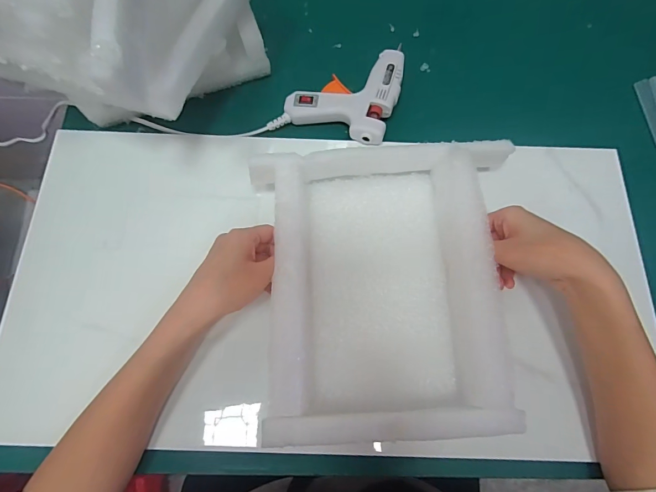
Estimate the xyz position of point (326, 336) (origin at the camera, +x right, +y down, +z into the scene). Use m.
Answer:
(-0.001, 0.072, 0.283)

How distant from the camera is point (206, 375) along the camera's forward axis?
1.041 ft

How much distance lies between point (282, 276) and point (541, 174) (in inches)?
11.73

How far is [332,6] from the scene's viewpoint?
1.465ft

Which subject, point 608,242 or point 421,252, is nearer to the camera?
point 421,252

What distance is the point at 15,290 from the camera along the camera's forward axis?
12.92 inches

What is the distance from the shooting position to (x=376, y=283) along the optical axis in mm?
305

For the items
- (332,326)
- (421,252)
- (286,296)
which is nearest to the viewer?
(286,296)

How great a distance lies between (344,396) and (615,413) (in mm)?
205

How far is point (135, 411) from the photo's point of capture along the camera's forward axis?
0.262 m

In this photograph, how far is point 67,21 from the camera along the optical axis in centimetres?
20.0

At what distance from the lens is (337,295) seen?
29.8cm

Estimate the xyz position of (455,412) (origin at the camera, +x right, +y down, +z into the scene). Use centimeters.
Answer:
(8.7, 11.3, 24.4)

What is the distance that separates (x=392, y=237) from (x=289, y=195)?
3.98 inches

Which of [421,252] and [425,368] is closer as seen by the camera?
[425,368]

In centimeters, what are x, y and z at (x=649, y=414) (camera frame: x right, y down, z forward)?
(22.8, 12.0, 25.4)

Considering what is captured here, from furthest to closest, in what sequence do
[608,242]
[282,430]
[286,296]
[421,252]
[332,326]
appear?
[608,242]
[421,252]
[332,326]
[286,296]
[282,430]

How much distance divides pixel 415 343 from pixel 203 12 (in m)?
0.311

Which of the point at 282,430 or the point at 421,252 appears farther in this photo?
the point at 421,252

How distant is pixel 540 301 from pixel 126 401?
35.6 cm

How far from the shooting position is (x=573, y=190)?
367 millimetres

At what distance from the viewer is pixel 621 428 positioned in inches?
10.57

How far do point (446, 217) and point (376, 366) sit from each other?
0.458ft
